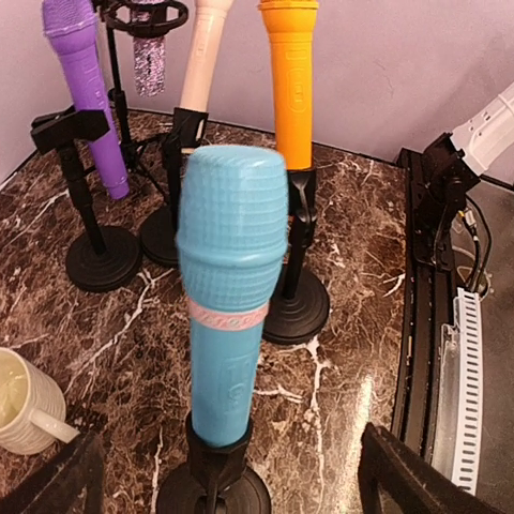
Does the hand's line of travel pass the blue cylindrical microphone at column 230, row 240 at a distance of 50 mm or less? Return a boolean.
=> True
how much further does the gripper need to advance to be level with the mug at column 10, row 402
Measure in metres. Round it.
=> Looks like 0.18 m.
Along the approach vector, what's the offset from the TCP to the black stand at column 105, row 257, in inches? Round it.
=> 15 in.
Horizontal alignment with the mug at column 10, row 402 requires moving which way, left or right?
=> Left, judging by the image.
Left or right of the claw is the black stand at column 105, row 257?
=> Left for the black stand at column 105, row 257.
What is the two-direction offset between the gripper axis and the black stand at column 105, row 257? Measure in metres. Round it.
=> The gripper should go 0.16 m left and 0.10 m down.
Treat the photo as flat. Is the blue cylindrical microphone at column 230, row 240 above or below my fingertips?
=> In the photo, the blue cylindrical microphone at column 230, row 240 is above the fingertips.
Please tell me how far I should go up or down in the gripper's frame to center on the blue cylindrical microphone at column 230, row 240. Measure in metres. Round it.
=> You'd move 0.04 m up.
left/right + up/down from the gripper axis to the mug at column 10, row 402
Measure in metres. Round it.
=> Aligning the claw with the mug at column 10, row 402 in gripper coordinates takes 0.24 m left and 0.19 m down.
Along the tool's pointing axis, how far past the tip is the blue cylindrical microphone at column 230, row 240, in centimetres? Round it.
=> About 6 cm along the axis.
